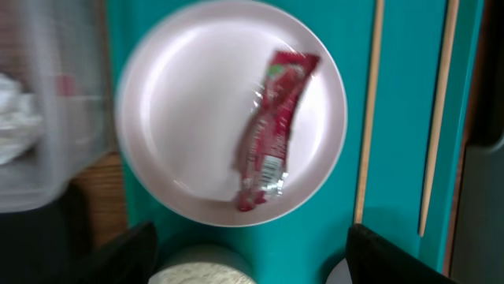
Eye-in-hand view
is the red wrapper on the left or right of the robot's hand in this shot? right
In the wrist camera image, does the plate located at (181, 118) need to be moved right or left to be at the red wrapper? right
